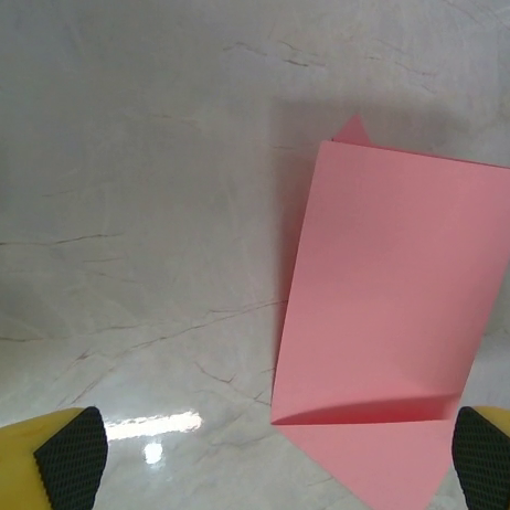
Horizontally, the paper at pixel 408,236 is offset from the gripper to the right.
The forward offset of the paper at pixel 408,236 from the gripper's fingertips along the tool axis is 8 centimeters.
